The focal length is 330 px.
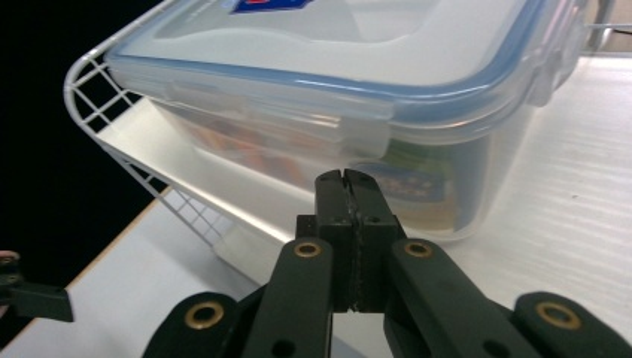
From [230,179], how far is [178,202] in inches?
14.45

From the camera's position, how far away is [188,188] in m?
0.185

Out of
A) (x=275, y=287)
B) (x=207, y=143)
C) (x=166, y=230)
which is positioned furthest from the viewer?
(x=166, y=230)

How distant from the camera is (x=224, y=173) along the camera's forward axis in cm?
18.3

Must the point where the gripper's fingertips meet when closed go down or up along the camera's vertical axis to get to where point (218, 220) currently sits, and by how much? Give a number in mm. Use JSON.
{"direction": "down", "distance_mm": 51}

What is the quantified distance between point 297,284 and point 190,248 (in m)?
0.414

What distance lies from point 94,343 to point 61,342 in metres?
0.054

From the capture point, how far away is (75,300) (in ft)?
1.434

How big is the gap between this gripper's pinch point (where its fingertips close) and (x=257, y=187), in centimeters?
6.8

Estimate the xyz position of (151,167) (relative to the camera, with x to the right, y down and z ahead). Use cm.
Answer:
(-10.8, -0.7, 21.2)

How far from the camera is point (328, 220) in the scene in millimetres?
81

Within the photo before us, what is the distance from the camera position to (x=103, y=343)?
14.91 inches

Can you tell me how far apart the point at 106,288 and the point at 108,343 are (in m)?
0.082

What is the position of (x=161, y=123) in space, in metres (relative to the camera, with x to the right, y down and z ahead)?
(-0.116, -0.042, 0.244)

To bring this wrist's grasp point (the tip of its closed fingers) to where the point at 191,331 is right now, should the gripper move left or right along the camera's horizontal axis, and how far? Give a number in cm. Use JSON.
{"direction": "left", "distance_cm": 2.9}

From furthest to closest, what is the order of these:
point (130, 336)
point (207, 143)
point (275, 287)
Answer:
point (130, 336), point (207, 143), point (275, 287)

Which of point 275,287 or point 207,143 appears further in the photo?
point 207,143

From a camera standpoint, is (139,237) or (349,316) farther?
(139,237)

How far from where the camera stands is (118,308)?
1.329 feet

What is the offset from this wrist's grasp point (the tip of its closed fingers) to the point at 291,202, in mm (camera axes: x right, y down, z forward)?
(-20, 5, 43)

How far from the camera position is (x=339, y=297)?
0.080 m

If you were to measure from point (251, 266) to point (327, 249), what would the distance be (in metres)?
0.315

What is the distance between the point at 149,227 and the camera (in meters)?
0.486

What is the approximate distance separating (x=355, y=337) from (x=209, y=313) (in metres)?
0.262

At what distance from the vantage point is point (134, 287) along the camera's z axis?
0.420 meters

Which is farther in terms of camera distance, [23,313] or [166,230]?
[166,230]

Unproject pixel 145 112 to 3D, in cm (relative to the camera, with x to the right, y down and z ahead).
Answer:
(-14.0, -5.4, 26.5)
